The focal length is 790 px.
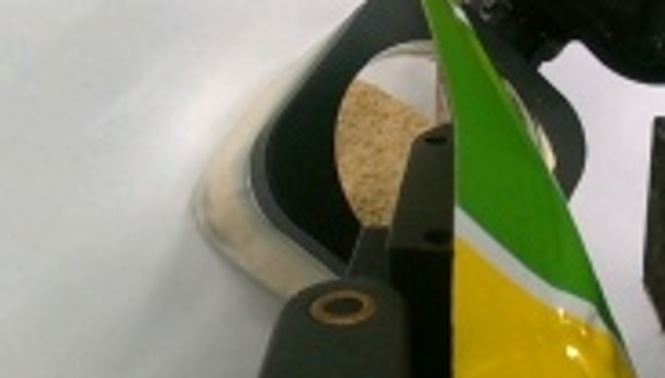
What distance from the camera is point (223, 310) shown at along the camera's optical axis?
0.827 ft

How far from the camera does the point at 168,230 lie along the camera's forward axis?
0.25 meters

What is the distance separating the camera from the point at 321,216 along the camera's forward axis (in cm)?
18.0

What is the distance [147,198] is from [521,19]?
12.2 centimetres

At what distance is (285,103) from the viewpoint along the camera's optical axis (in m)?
0.18

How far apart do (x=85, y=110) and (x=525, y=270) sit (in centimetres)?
18.7

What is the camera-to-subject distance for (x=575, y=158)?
0.674 ft

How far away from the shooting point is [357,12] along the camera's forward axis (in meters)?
0.19

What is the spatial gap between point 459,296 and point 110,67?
7.51 inches

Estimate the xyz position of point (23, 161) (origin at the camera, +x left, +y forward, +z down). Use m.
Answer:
(0.083, 0.239, -0.008)

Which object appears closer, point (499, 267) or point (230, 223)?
point (499, 267)

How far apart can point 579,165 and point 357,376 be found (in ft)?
0.51

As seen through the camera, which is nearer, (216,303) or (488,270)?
(488,270)

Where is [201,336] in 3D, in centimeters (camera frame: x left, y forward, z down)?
(3.8, 24.9, 4.4)

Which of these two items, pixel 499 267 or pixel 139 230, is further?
pixel 139 230

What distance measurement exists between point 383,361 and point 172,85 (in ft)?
0.66

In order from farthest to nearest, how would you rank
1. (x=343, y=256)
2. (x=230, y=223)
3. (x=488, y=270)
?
(x=230, y=223), (x=343, y=256), (x=488, y=270)

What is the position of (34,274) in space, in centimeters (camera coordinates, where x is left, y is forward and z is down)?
(8.0, 23.6, 2.3)

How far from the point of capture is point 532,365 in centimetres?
7.9

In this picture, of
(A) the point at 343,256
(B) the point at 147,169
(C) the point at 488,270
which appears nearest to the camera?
(C) the point at 488,270

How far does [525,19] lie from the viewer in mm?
204

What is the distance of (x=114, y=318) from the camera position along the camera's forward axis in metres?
0.24
